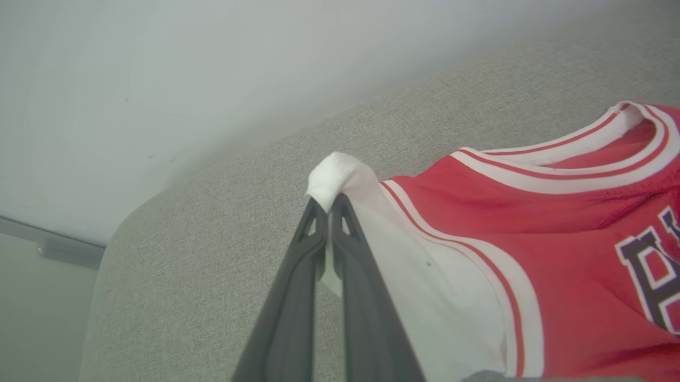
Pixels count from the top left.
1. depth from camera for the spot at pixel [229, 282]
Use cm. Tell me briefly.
About 23.0 cm.
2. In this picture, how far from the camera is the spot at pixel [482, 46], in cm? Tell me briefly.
Depth: 44.0 cm.
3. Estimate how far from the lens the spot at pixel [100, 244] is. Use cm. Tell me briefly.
Somewhere near 62.2 cm.
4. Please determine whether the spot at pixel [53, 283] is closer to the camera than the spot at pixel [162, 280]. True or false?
false
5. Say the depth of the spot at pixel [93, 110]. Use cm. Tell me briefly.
That's 41.5 cm.
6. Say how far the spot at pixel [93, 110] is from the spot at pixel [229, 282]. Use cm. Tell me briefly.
Roughly 41.9 cm in a straight line.
